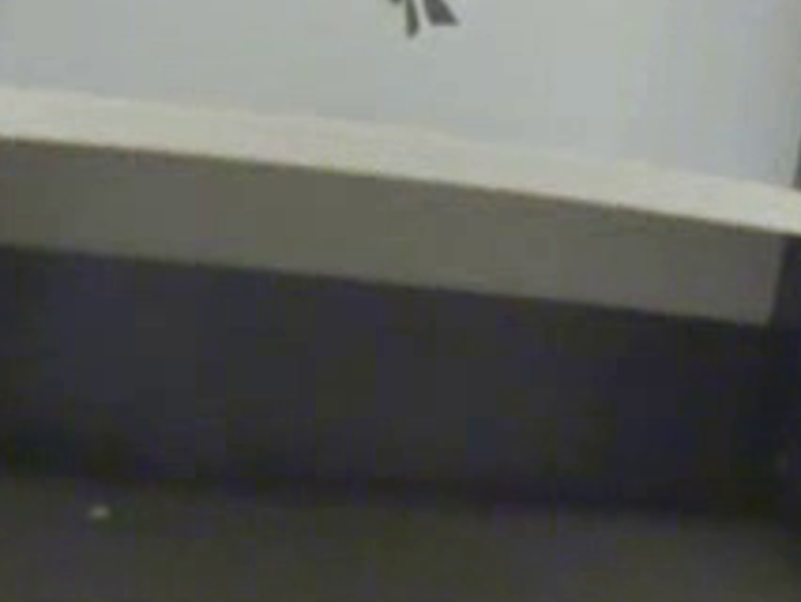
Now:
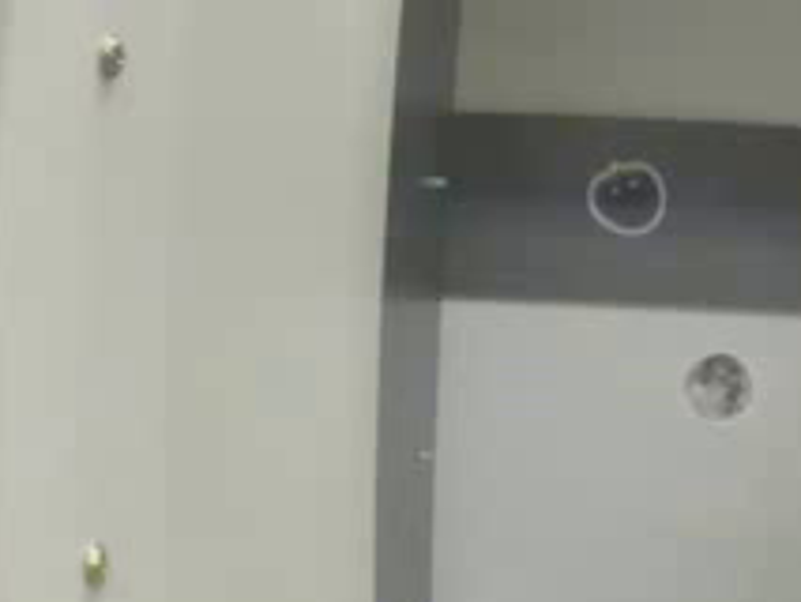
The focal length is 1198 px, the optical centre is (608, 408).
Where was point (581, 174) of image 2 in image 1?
out of view
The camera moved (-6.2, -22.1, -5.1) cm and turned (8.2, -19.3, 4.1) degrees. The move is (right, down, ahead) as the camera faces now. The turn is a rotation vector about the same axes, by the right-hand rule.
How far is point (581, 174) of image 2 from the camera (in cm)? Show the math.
In image 1: out of view, so can't triangulate
Depth ≈ 69.3 cm
